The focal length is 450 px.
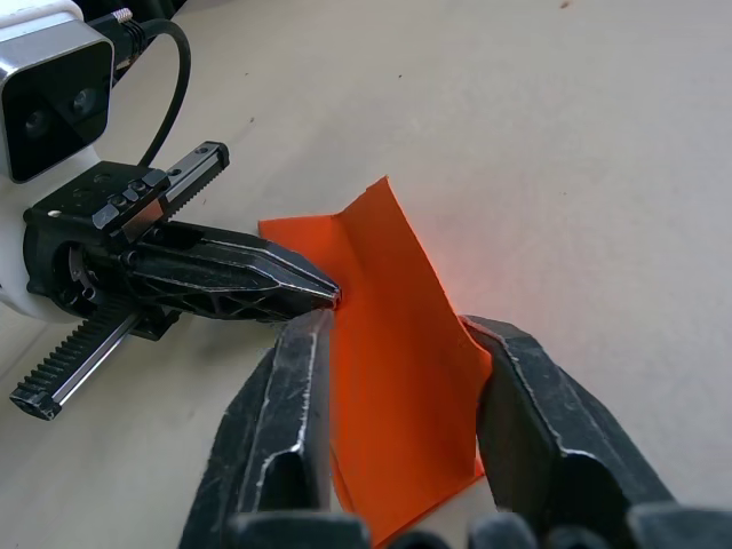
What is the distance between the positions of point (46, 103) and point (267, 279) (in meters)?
0.08

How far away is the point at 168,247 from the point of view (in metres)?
0.16

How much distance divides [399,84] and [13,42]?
15.2 centimetres

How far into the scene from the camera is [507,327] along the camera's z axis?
0.09m

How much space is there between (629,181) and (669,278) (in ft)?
0.11

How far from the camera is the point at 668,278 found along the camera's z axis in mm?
109

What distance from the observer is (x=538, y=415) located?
0.213 ft

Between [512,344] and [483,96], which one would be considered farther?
[483,96]

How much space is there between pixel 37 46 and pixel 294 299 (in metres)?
0.10

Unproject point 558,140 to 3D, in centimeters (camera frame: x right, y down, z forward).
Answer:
(6.4, -4.4, 14.9)

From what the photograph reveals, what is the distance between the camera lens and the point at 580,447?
6.1 centimetres

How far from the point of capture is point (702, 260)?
108 millimetres

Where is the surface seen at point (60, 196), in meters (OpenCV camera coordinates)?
(-0.106, -0.026, 0.153)

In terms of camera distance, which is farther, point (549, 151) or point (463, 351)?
point (549, 151)

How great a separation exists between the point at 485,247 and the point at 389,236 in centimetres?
3.1

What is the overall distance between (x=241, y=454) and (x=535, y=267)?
9.7 cm

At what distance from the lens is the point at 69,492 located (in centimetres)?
18.1

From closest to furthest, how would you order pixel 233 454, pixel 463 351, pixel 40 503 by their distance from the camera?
pixel 233 454
pixel 463 351
pixel 40 503

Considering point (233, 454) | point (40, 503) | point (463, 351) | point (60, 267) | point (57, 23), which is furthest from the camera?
point (40, 503)

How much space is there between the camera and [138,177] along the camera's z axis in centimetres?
15.9

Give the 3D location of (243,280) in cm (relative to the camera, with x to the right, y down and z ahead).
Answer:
(-4.2, 0.3, 15.0)

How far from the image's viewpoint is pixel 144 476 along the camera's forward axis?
162mm

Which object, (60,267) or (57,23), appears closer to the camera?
(57,23)
